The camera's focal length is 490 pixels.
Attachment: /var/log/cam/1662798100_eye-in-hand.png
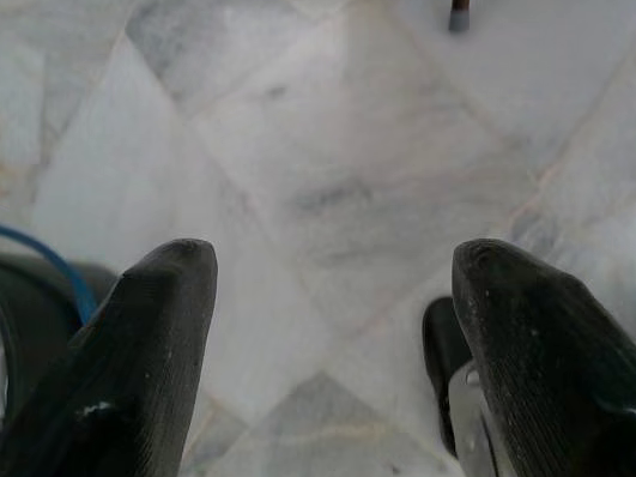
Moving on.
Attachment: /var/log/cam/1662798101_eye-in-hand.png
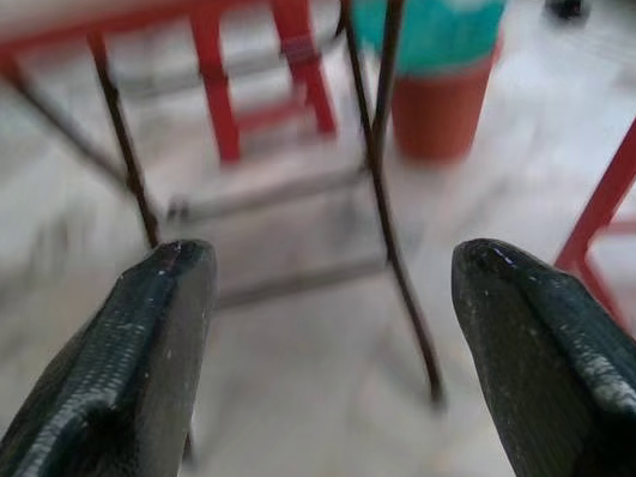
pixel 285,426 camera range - 844 mm
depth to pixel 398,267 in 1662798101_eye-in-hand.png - 896 mm
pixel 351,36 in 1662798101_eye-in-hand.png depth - 763 mm
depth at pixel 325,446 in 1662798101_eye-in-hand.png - 817 mm
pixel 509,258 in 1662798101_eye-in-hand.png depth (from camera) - 85 mm
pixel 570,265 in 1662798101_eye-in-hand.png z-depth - 893 mm
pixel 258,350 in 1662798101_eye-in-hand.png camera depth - 941 mm
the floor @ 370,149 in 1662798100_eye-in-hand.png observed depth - 650 mm
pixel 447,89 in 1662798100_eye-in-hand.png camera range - 631 mm
